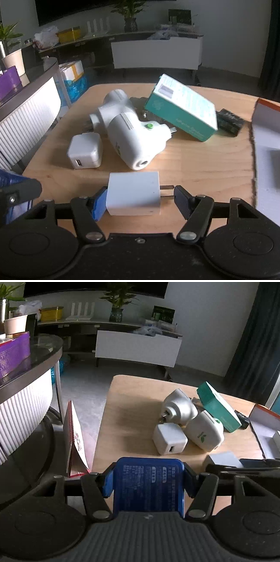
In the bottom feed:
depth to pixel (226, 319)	117 cm
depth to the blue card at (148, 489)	11 cm
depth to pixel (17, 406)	31 cm
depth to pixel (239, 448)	27 cm
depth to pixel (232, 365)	138 cm
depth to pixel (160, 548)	4 cm
